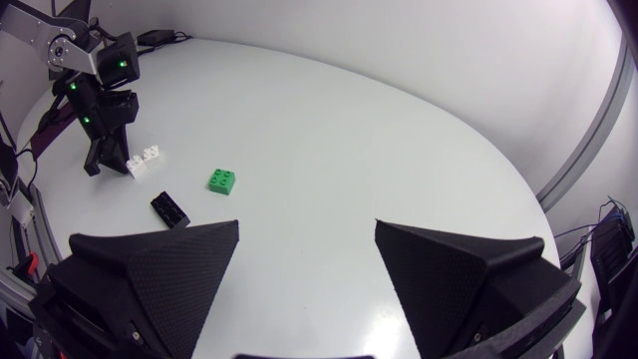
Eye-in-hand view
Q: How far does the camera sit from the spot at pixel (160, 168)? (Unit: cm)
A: 33.6 cm
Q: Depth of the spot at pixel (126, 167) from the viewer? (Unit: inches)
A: 12.1 in
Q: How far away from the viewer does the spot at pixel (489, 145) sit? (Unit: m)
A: 0.538 m
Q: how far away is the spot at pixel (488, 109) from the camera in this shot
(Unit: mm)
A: 553 mm
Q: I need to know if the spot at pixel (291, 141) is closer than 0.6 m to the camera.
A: Yes
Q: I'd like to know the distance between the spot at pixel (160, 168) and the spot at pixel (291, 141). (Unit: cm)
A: 24.7 cm
